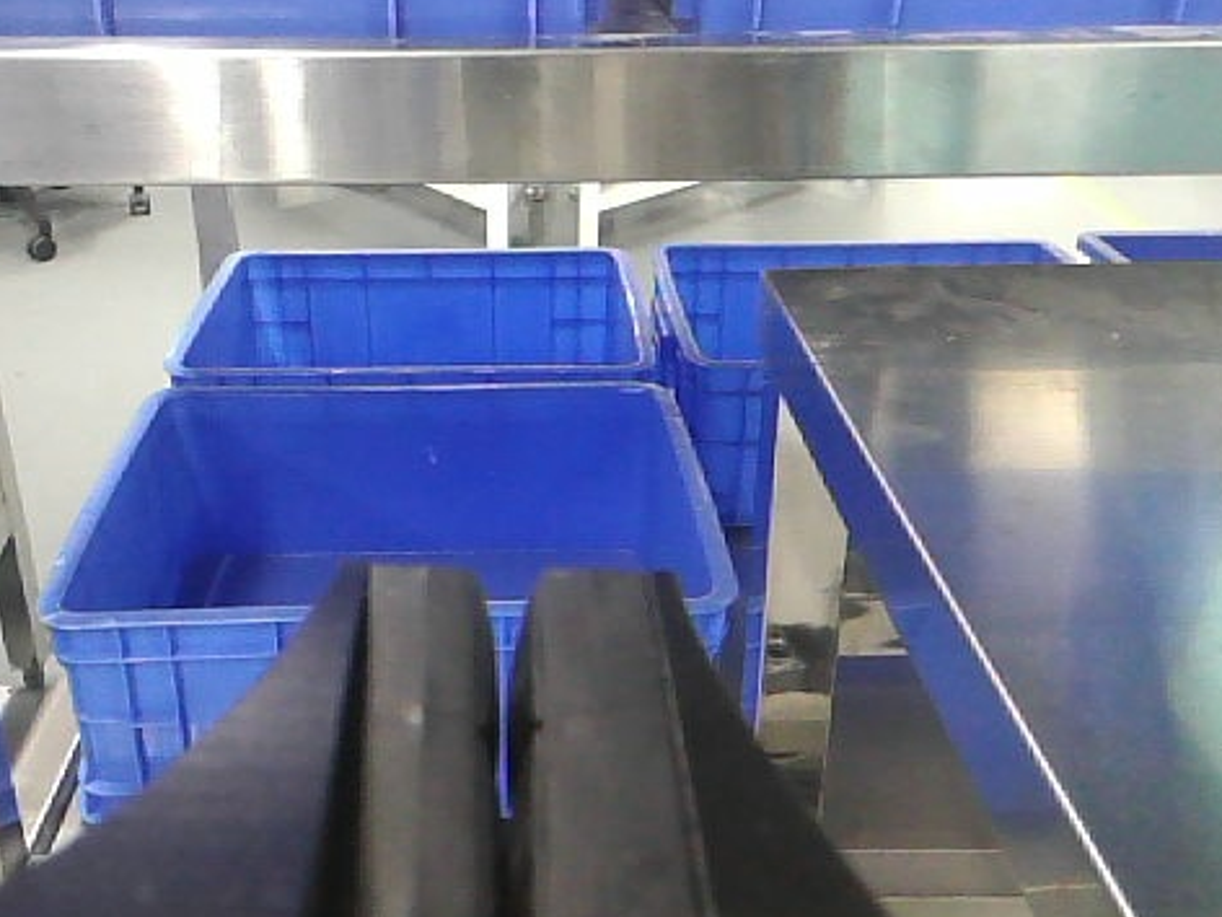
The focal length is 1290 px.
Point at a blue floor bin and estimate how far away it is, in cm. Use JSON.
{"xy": [221, 521], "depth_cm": 104.2}
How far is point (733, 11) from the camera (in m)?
0.599
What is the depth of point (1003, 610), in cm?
35.3
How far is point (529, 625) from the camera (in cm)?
10.8
